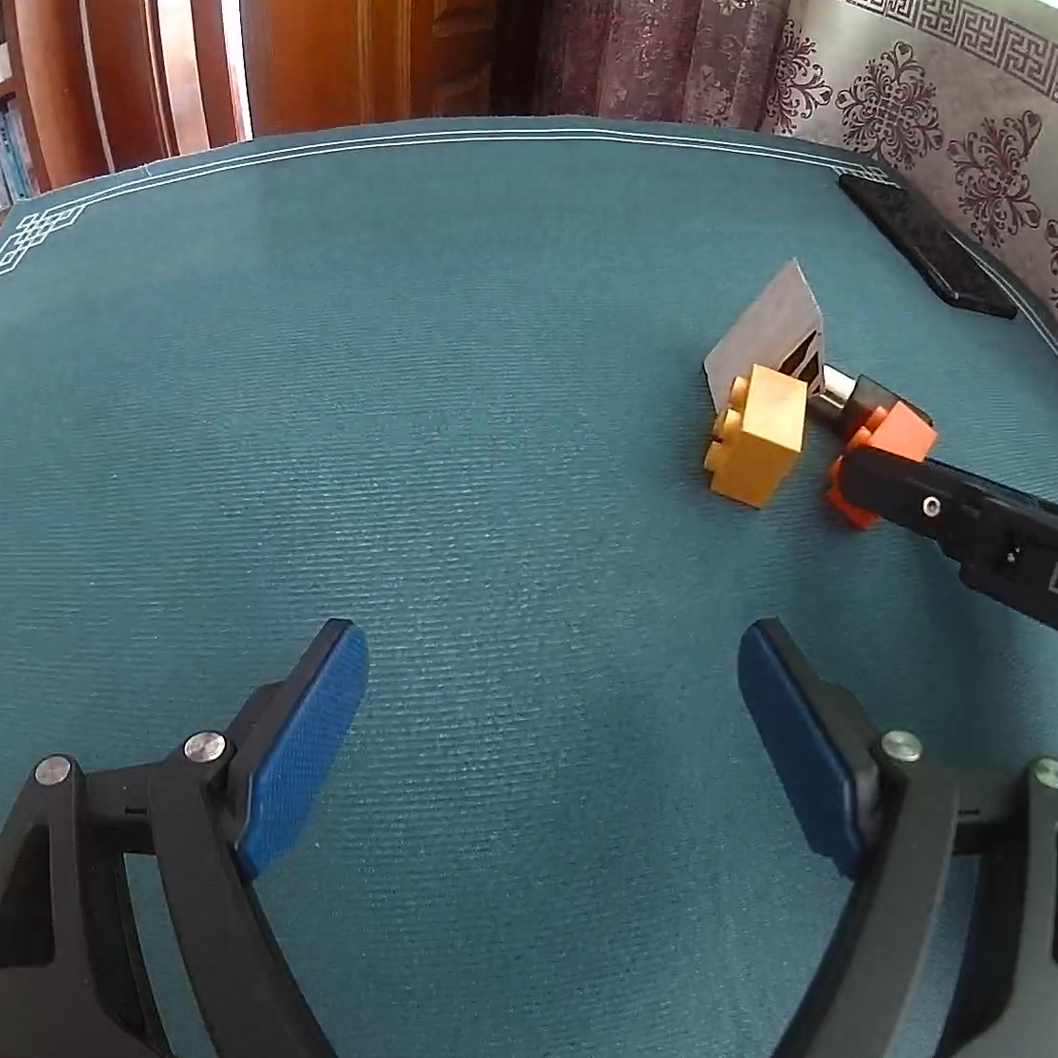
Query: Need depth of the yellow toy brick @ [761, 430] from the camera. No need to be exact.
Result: 16 centimetres.
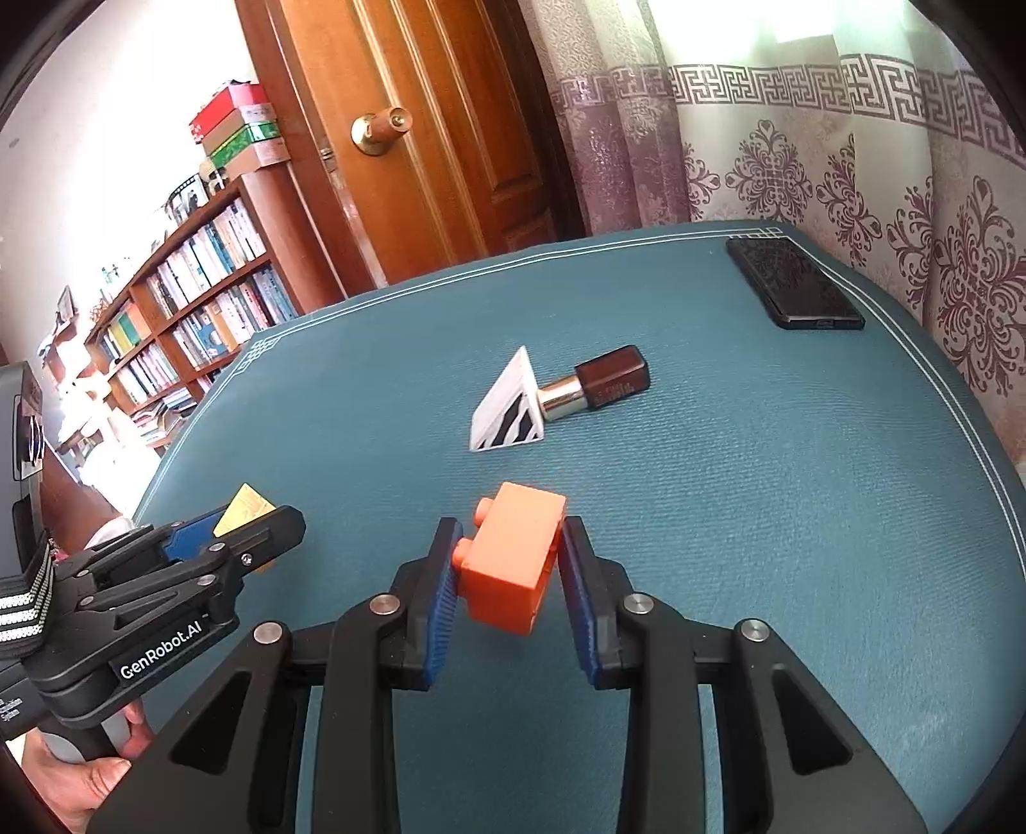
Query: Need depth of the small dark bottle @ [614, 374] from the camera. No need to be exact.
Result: 19 centimetres.
